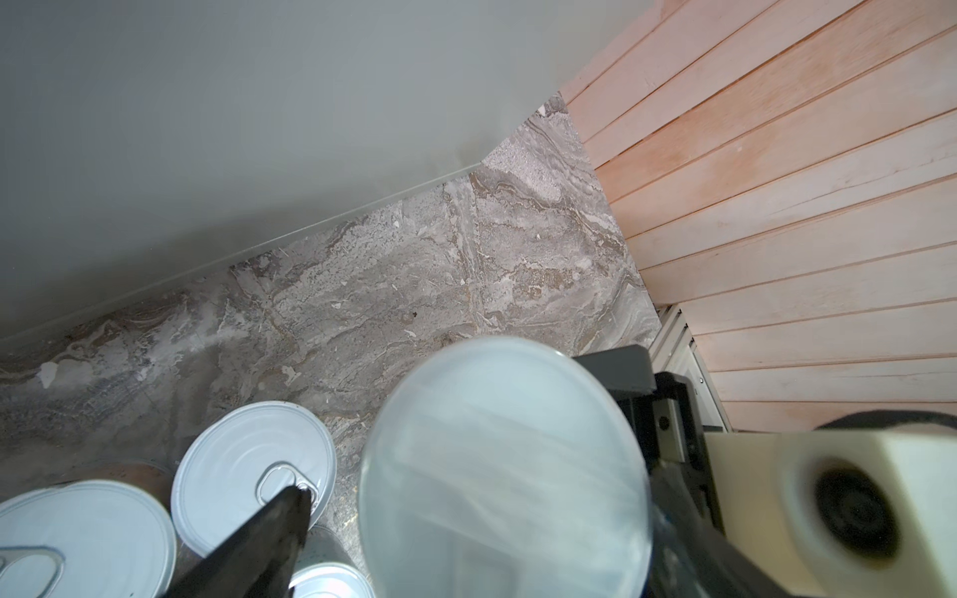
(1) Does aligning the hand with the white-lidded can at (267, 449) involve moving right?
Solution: no
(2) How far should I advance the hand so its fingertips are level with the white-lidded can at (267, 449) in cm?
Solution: 7.2
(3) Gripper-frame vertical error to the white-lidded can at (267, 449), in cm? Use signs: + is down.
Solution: 6.0
